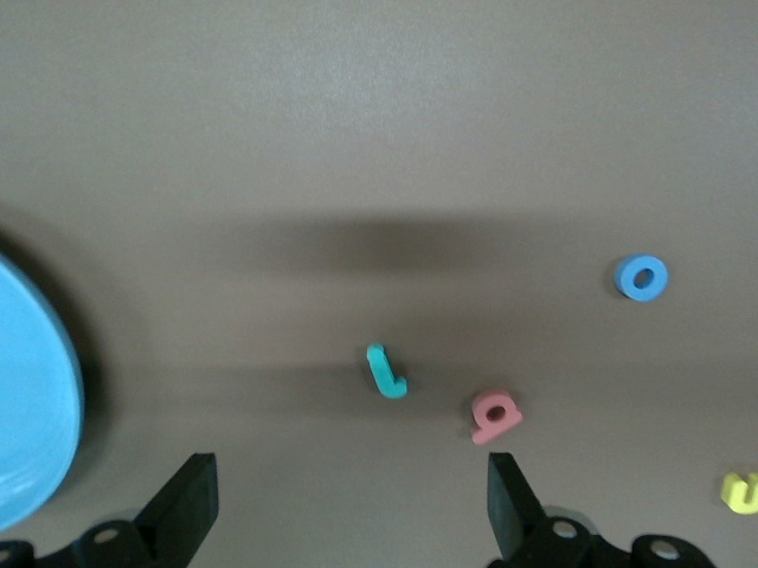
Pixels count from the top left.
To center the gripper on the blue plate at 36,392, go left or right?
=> Left.
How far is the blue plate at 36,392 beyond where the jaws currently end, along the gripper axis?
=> 0.086 meters.
